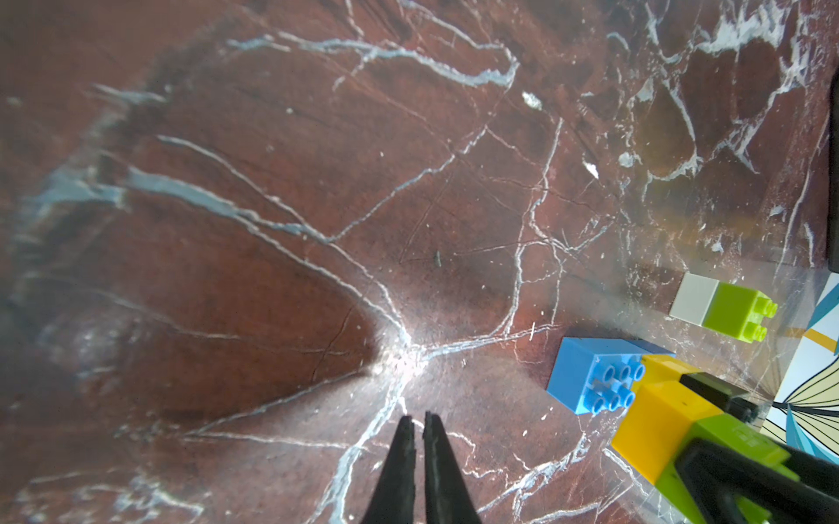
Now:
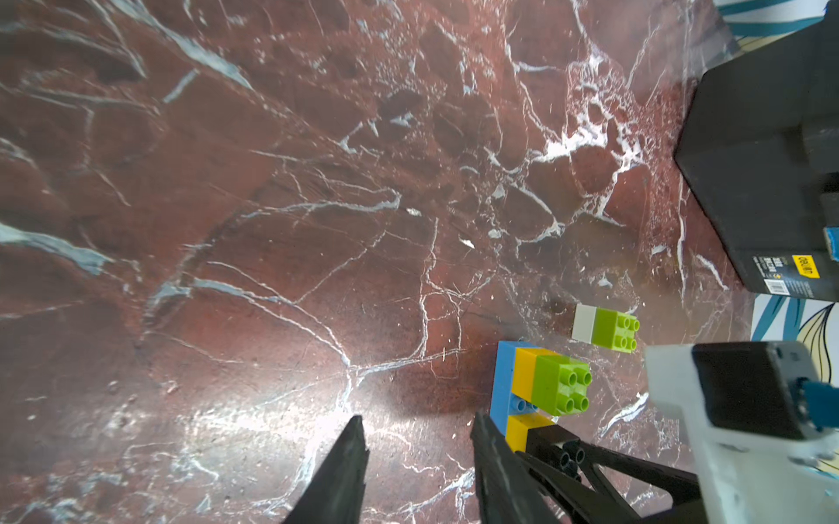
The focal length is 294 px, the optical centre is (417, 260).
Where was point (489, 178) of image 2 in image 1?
[640, 64]
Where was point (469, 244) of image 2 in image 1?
[594, 171]
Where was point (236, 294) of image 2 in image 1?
[223, 213]
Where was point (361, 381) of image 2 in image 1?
[423, 368]
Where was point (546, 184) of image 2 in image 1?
[701, 93]
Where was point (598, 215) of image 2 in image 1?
[738, 153]
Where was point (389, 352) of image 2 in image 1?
[465, 327]
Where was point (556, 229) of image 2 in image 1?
[693, 166]
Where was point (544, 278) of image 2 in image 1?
[663, 234]
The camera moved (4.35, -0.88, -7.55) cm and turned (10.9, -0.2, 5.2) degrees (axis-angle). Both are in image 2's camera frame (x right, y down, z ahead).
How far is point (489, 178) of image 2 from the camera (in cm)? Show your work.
Match in image 1: (640, 64)
Lens distortion: small, but non-square pixels can throw off triangulation
Depth ≈ 23.1 cm
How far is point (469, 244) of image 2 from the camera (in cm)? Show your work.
Match in image 1: (594, 171)
Lens distortion: small
Corrected for the turn = (594, 171) rotated by (-10.9, 0.2, -5.2) degrees = (582, 214)
Disparity in x = 582 - 469 = 113 px
Pixels from centre = 582 - 417 = 165 px
Depth = (focal length × move right - pixels from centre × move ahead) / disparity = (294 × 4.35 - 165 × (-7.55)) / 113 = (1278.9 - (-1245.75)) / 113 = 2524.65 / 113 = 22.3 cm
